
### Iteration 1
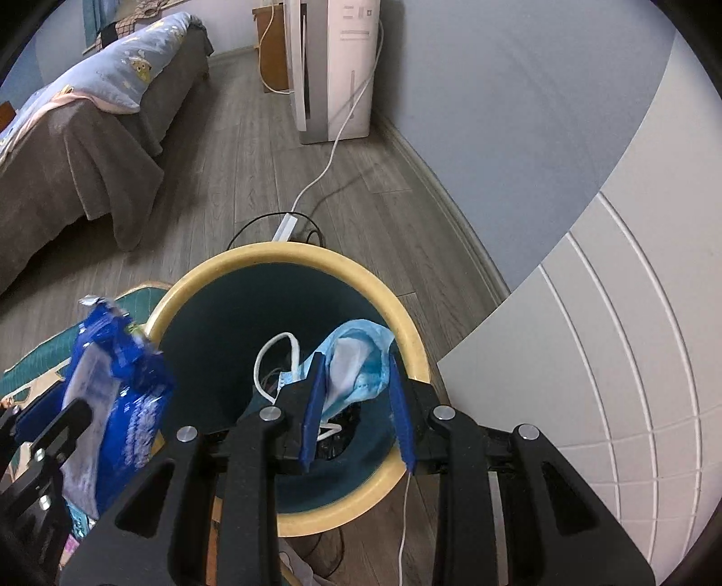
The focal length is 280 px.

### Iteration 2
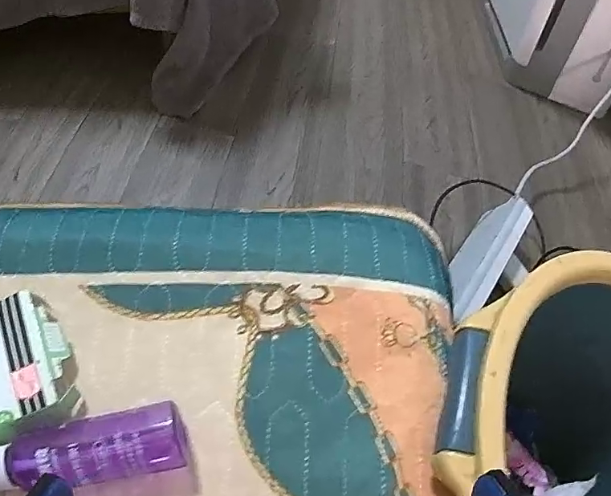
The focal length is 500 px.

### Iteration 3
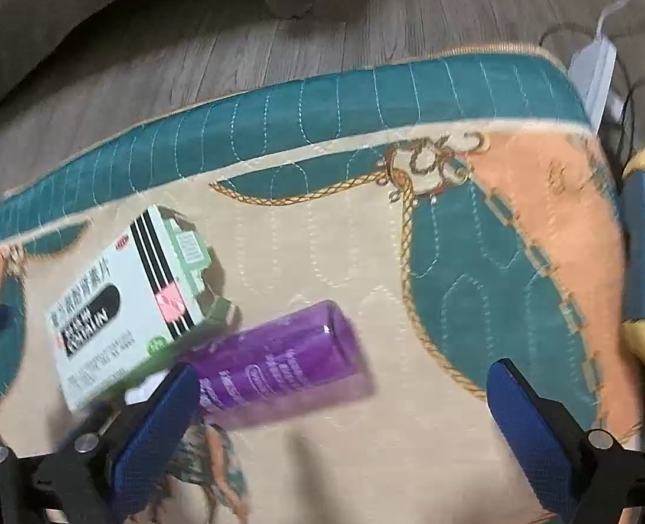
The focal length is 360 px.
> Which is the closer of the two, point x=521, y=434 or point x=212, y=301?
point x=521, y=434
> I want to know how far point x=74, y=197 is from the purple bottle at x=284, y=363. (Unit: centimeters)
20.3 centimeters
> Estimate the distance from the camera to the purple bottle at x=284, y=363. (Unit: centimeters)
13.4 centimeters
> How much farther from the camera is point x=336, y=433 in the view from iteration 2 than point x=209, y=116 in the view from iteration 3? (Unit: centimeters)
3.8 centimeters
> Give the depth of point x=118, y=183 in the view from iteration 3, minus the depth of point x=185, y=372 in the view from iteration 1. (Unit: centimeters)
-3.9 centimeters
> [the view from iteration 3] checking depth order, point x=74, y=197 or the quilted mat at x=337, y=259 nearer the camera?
the quilted mat at x=337, y=259
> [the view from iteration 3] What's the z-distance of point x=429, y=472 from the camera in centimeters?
13.4 centimeters
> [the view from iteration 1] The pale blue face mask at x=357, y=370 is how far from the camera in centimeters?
10.7 centimeters
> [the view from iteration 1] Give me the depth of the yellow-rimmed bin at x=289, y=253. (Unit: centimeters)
26.1 centimeters
